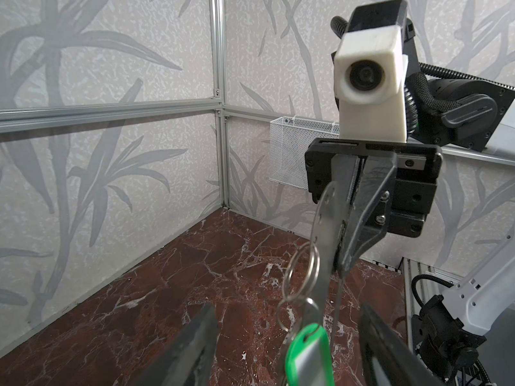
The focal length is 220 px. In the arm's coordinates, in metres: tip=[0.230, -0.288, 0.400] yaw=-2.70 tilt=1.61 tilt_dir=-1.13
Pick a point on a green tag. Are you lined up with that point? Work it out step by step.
Green tag: at (305, 353)
Going straight down, the gripper lands at: (285, 317)
Gap right in the picture ≈ 0.008 m
Gap up in the picture ≈ -0.011 m
Picture right, in the arm's axes = (cos(yaw), sin(yaw)) = (cos(-2.70), sin(-2.70)) = (-0.904, -0.427)
Picture up, in the arm's axes = (-sin(yaw), cos(yaw)) = (0.427, -0.904)
Move = gap right × picture right + gap up × picture up = 0.008 × (-0.904, -0.427) + (-0.011) × (0.427, -0.904) = (-0.012, 0.007) m
Target = tip + move = (0.230, -0.288) + (-0.012, 0.007) = (0.218, -0.281) m
Distance to move = √((-0.012)² + 0.007²) = 0.014 m
Lined up (within 0.02 m)? 0.014 < 0.02, so yes
